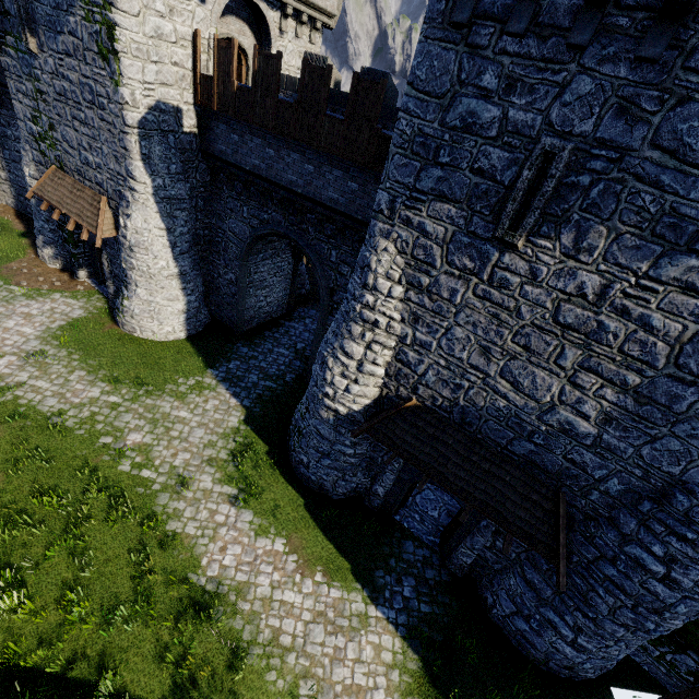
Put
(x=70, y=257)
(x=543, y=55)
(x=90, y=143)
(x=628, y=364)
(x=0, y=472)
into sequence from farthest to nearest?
(x=70, y=257)
(x=90, y=143)
(x=0, y=472)
(x=628, y=364)
(x=543, y=55)

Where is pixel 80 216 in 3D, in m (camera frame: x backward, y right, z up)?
(-15.38, -11.84, 5.84)

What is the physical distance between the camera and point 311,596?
1014 centimetres

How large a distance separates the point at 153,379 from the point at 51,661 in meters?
9.40

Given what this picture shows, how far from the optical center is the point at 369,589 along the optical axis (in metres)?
10.6

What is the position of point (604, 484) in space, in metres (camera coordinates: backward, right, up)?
(-8.00, 5.84, -3.09)

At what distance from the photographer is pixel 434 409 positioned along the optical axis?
981 centimetres

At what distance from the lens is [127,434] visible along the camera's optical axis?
12.9 metres

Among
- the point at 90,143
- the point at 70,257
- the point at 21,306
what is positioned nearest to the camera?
the point at 90,143

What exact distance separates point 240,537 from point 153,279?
11472mm

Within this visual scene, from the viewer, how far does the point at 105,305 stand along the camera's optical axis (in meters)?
18.3

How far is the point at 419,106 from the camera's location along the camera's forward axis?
7.08 m

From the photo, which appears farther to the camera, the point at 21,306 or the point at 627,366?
the point at 21,306

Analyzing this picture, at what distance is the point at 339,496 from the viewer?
12711mm

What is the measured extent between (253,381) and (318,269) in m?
6.23

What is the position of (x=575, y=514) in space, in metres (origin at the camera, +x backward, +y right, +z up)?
(-8.70, 5.61, -4.12)

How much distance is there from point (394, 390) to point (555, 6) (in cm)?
841

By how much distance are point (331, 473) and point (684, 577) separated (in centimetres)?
916

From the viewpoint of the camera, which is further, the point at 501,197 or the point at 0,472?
the point at 0,472

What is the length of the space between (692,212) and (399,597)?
1163 centimetres

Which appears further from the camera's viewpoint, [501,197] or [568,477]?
[568,477]

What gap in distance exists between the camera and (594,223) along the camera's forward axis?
6.27 meters

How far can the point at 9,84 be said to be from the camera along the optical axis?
51.9 feet
